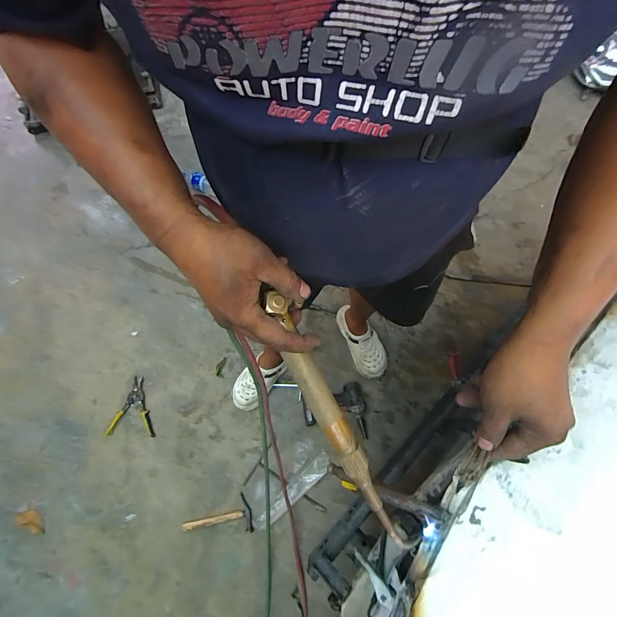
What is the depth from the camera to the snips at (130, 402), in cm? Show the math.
Opposite edges: (143, 376), (106, 435)
Real span across the line of sight ≈ 26.6 cm
Apparent span = √((143 - 106)² + (435 - 376)²) = 70 px
Focal length ≈ 330 px
Depth = focal length × real span / apparent span = 330 × 26.6 / 70 = 125.4 cm
